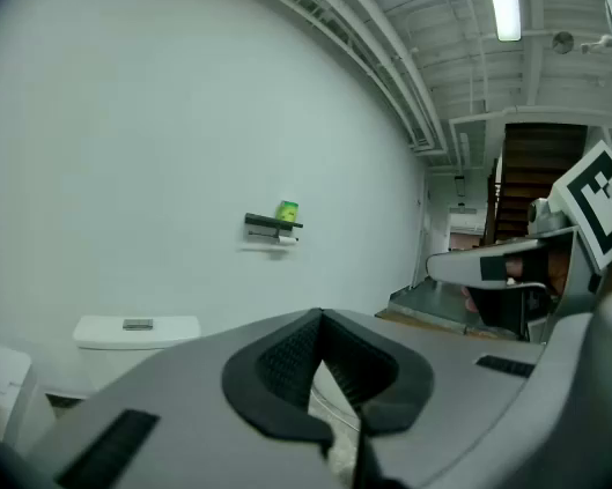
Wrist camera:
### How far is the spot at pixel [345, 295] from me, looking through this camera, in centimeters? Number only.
143.5

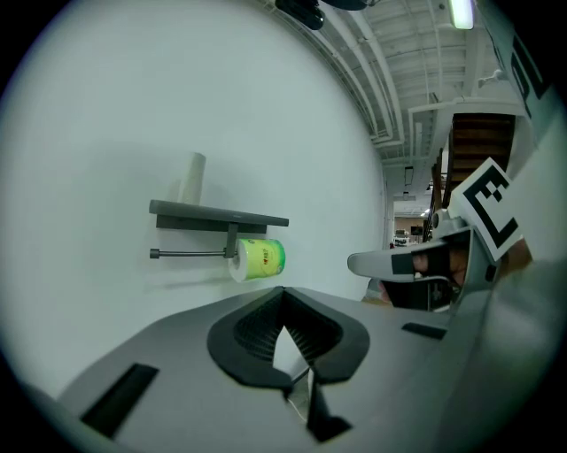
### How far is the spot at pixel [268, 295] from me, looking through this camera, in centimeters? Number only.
9.5

